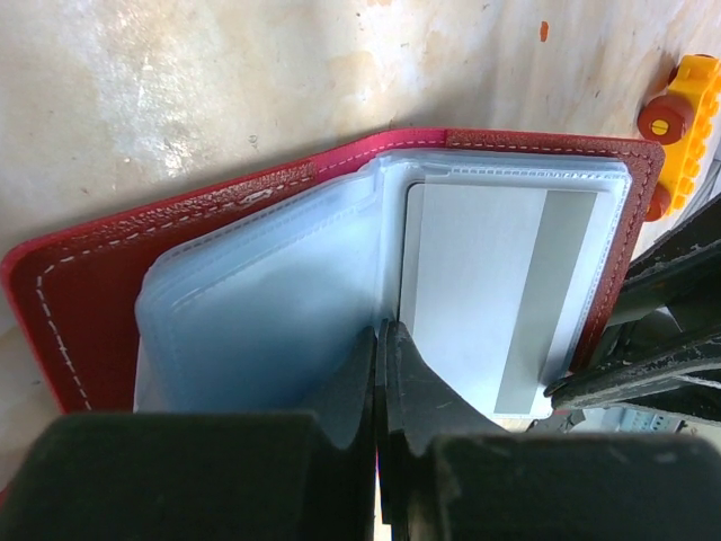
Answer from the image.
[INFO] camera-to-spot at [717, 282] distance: 172 millimeters
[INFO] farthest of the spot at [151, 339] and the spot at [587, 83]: The spot at [587, 83]
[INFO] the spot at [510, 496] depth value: 31 millimeters
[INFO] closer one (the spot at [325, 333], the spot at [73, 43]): The spot at [73, 43]
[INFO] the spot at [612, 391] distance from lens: 147 millimeters
